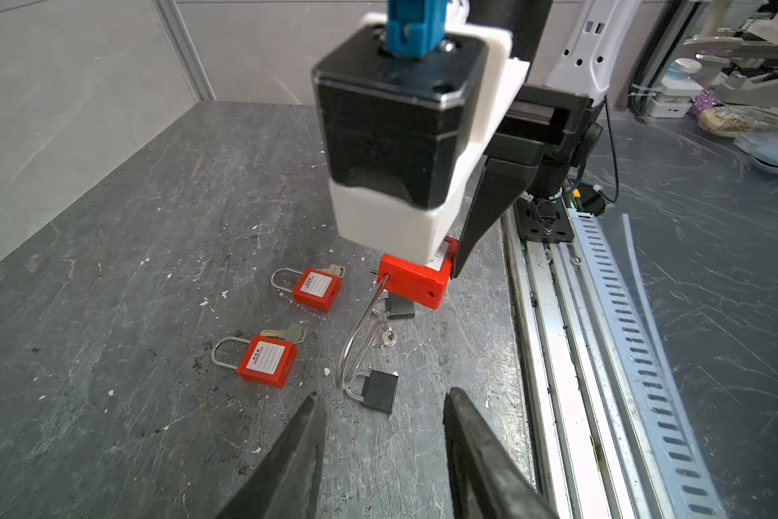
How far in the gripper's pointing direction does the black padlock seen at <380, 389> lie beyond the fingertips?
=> 13.0 cm ahead.
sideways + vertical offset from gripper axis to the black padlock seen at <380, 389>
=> Shift 0.2 cm left and 15.2 cm down.
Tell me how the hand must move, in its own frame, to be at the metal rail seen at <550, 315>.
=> Move 19.5 cm right, 12.9 cm down and 20.3 cm forward.
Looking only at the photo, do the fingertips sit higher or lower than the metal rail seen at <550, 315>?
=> The fingertips are lower in the photo.
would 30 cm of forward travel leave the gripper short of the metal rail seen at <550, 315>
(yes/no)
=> no
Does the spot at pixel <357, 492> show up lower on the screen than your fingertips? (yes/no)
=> Yes.
